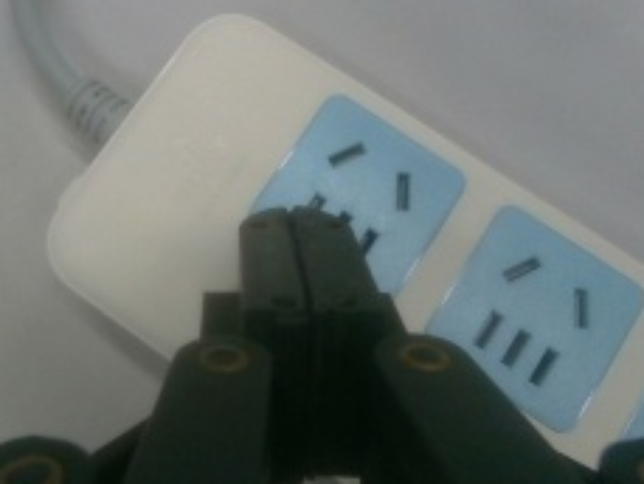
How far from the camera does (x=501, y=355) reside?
0.419ft

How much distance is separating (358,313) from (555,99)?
11.7 centimetres

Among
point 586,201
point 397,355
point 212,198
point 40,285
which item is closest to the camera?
point 397,355

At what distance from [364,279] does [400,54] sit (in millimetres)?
99

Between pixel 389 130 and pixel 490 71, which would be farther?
pixel 490 71

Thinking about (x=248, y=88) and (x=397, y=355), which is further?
(x=248, y=88)

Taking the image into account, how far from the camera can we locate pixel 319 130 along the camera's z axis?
12.9 centimetres

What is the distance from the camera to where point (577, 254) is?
13.3 centimetres

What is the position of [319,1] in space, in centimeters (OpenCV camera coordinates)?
(-0.1, -6.5, 16.5)

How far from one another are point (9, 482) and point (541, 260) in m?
0.108

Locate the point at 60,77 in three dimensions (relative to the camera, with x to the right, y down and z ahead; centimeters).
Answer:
(-6.2, -3.9, 13.6)

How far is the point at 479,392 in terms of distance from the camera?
69 millimetres

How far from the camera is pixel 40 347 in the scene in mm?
143

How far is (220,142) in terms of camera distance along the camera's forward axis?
12.7 cm

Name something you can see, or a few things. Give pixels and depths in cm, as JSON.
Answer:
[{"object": "power strip", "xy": [201, 144], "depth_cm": 12.6}]

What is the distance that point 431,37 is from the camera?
168mm

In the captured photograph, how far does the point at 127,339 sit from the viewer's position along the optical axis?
0.146 metres

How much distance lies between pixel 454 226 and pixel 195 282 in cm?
5.4
